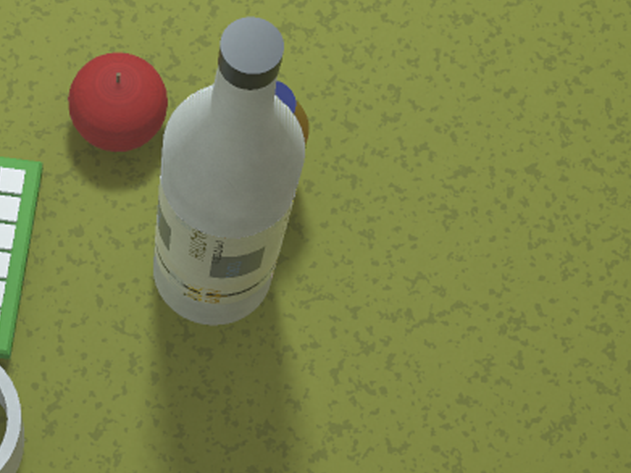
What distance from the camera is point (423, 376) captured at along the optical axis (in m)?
1.046

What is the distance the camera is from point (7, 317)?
101.3cm

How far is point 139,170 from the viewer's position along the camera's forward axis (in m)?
1.074

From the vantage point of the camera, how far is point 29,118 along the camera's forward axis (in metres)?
1.078

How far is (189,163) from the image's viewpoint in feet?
2.815

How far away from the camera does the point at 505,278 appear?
107.7 cm

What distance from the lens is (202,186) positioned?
0.861 metres
